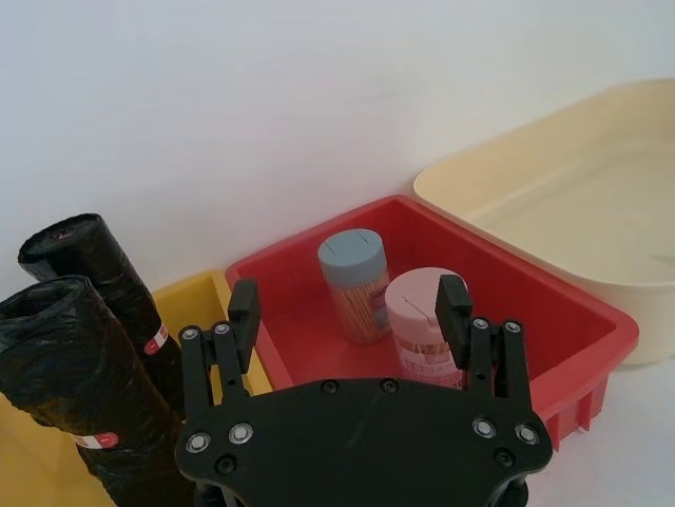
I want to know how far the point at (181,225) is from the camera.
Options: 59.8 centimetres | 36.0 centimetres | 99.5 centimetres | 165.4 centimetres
36.0 centimetres
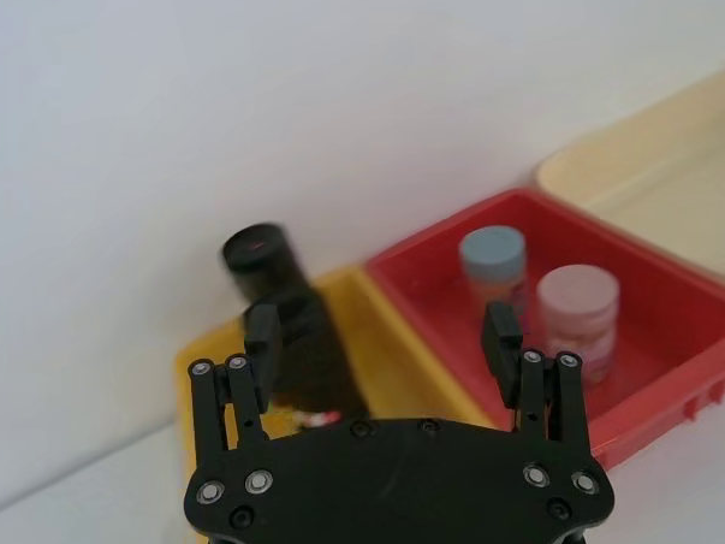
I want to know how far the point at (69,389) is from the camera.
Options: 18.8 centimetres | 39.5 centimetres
39.5 centimetres
